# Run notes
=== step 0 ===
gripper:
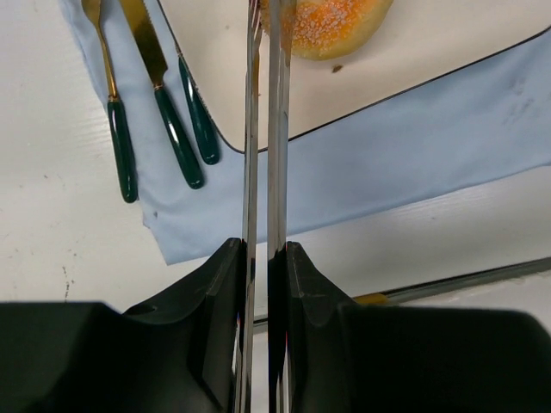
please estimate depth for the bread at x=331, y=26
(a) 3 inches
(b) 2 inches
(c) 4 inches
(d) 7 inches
d

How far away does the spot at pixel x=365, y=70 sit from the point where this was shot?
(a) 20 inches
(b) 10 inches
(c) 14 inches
b

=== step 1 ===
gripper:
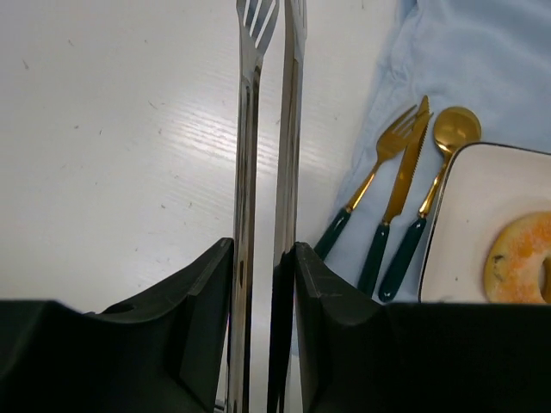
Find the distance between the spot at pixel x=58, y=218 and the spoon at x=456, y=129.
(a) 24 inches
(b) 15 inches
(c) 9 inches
b

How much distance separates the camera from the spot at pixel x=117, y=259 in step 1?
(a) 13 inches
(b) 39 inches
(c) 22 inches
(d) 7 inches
a

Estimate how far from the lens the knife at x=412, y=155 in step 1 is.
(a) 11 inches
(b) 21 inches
a

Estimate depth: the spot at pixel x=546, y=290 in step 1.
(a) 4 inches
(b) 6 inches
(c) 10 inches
c

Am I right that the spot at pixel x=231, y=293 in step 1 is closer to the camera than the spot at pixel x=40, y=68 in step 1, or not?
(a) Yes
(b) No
a

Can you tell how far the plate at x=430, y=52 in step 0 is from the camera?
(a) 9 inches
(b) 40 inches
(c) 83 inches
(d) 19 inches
a

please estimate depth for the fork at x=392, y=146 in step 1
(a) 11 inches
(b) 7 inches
a

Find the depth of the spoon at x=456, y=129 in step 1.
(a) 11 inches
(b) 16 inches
a

